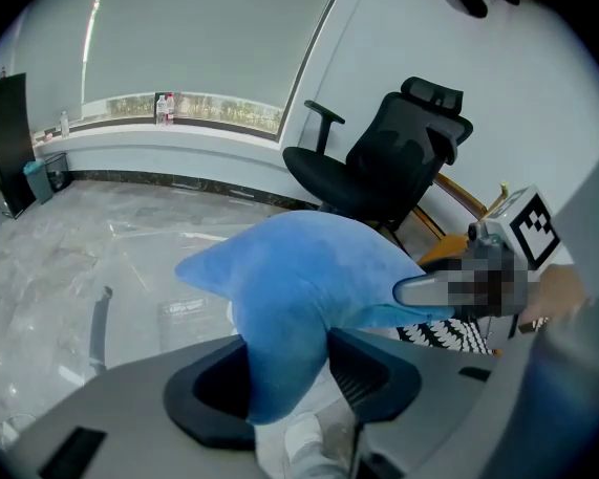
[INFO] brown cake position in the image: no brown cake visible
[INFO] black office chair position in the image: (393, 157)
